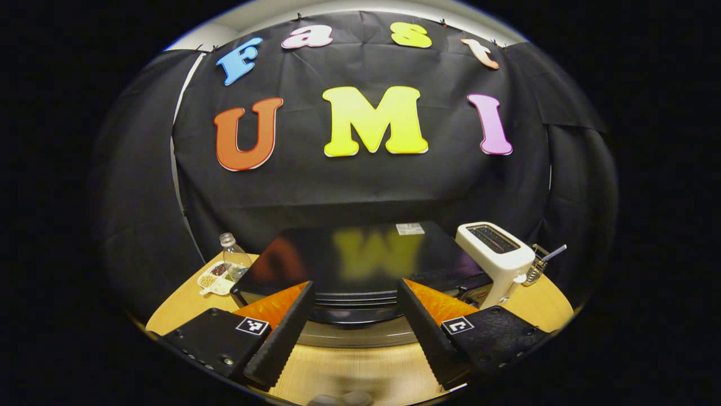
Need the farther of the spot at (404, 118) and the spot at (232, 259) from the camera. Reply in plain English.
The spot at (404, 118) is farther.
The spot at (288, 132) — depth? A rough figure will do. Reply in plain English.
54 centimeters.
Tell me the distance from the camera to the spot at (372, 276). A rough figure will do. Reply in plain English.
Roughly 20 centimeters from the viewpoint.
Looking at this photo, what's the depth of the spot at (493, 260)? A rough figure will do. Reply in plain English.
Maybe 24 centimeters.
